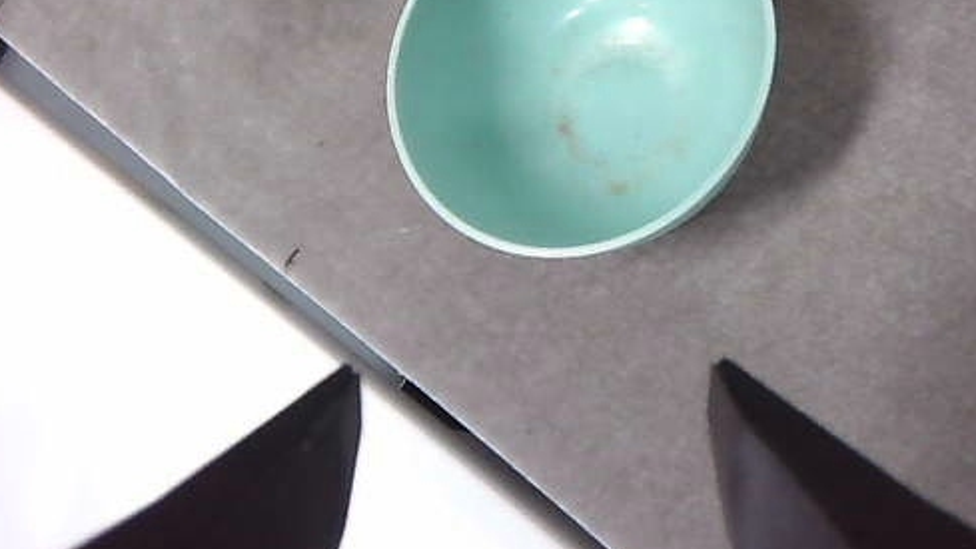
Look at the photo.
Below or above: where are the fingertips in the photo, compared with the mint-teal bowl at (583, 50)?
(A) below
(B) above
(A) below
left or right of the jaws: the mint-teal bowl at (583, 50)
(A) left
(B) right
(B) right
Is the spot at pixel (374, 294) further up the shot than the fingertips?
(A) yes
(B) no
(A) yes
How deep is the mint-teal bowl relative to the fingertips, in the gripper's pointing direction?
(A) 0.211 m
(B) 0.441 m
(A) 0.211 m
